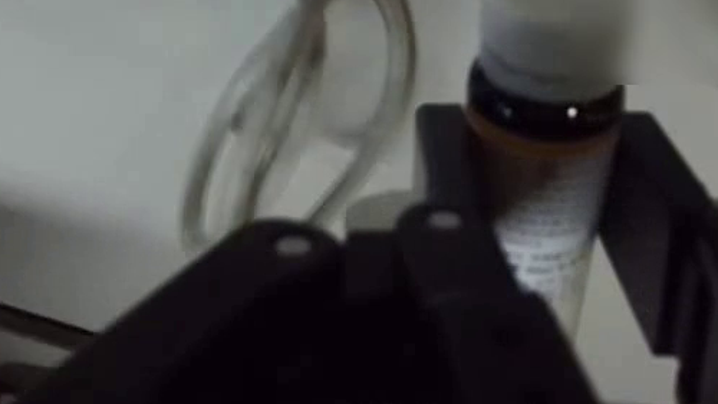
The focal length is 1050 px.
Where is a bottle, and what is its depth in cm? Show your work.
Position in the image: (547, 97)
Edges: (469, 125), (614, 149)
Size in pixels = √((614 − 469)² + (149 − 125)²) = 147 px
True size ≈ 2.1 cm
Distance = focal length × true size / size in pixels = 1050 × 2.1 / 147 = 15.0 cm
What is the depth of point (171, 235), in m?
0.458
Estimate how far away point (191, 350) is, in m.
0.101
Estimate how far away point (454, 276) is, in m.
0.114
